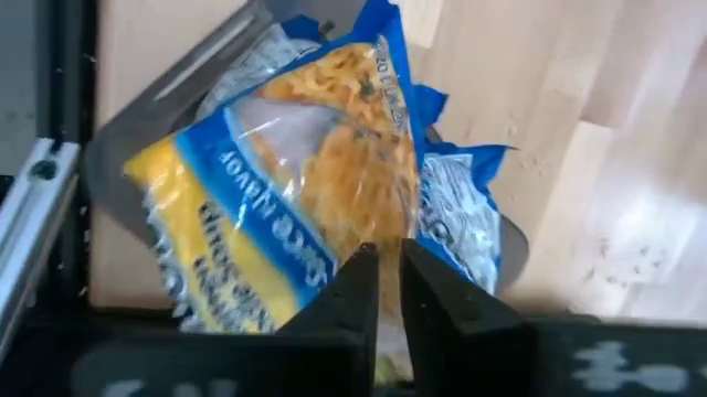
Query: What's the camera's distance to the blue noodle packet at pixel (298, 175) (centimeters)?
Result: About 12.3 centimeters
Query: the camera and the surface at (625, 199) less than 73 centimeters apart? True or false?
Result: True
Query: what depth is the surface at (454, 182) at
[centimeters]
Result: About 15.8 centimeters
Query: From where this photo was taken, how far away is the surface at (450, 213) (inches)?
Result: About 5.9 inches
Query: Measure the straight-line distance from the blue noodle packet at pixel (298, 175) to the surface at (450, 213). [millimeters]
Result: About 67 millimeters
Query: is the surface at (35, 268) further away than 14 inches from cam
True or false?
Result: False
